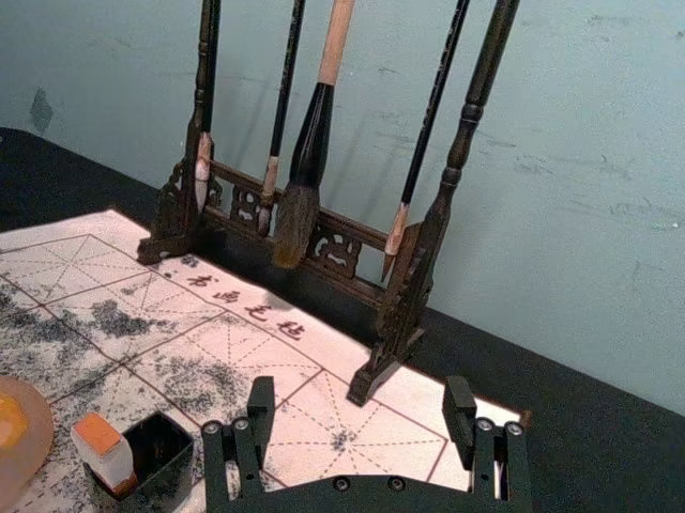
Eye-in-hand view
Input: Give me the range from the camera to the spot at pixel <21, 494>. Answer in millimeters. Tell me briefly.
Output: The spot at pixel <21, 494> appears at a camera distance of 199 millimeters.
Input: Does this frame include the block? Reply YES or NO.
Output: YES
